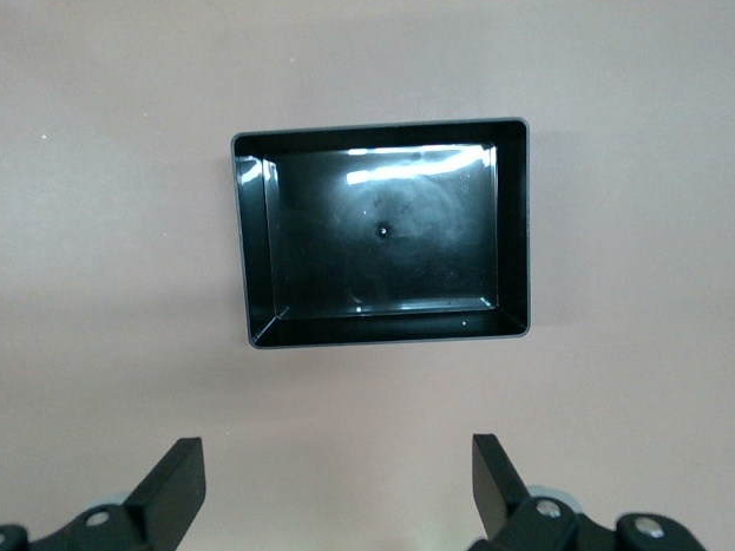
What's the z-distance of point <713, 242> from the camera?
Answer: Roughly 59.2 cm.
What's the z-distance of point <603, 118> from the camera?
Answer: Roughly 57.5 cm.
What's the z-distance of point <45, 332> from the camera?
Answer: Roughly 63.2 cm.
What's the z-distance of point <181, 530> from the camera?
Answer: Roughly 12.9 cm.
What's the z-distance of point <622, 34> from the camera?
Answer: Roughly 56.0 cm.
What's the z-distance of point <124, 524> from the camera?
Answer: Roughly 10.2 cm.
